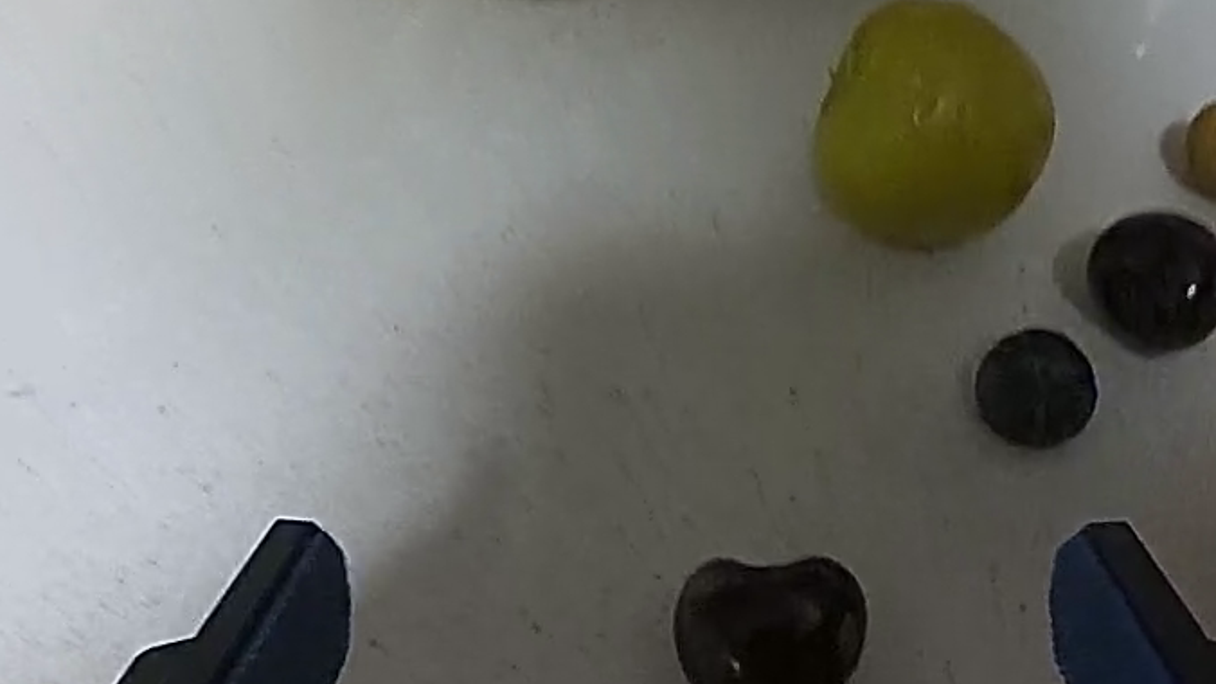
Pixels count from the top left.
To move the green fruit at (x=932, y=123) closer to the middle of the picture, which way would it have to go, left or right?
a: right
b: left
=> b
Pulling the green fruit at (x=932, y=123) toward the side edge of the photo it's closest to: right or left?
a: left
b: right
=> b
